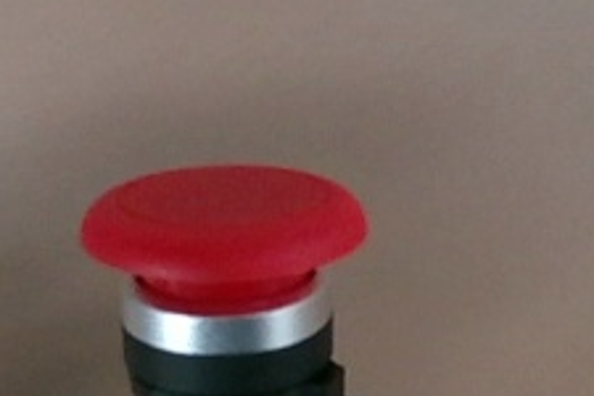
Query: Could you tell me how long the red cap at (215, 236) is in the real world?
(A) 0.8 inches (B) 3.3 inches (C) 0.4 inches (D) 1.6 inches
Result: (D)
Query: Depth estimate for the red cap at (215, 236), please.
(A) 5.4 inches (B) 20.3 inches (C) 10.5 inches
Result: (A)
